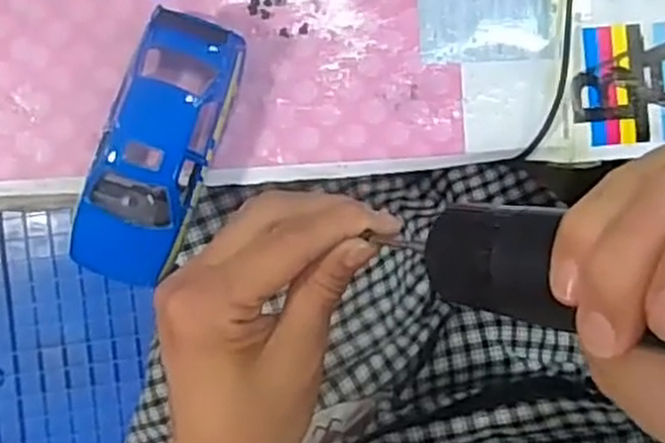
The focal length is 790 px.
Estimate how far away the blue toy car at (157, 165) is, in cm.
37.6
